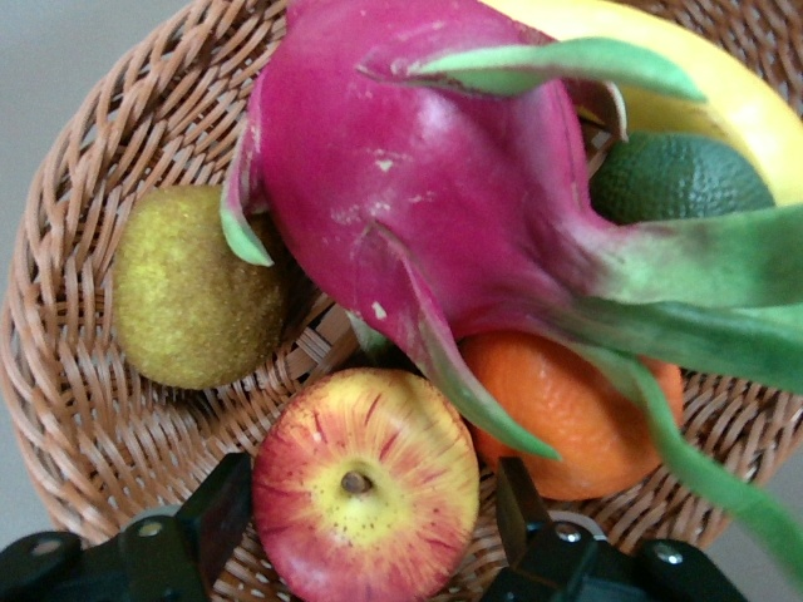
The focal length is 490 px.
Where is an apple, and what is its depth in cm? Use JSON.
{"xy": [366, 470], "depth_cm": 13.5}
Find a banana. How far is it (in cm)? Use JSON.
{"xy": [745, 113], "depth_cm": 18.6}
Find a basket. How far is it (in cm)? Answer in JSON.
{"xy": [116, 444], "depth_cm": 14.9}
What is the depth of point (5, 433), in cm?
19.3
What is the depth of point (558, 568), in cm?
9.6
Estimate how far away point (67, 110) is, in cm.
21.5
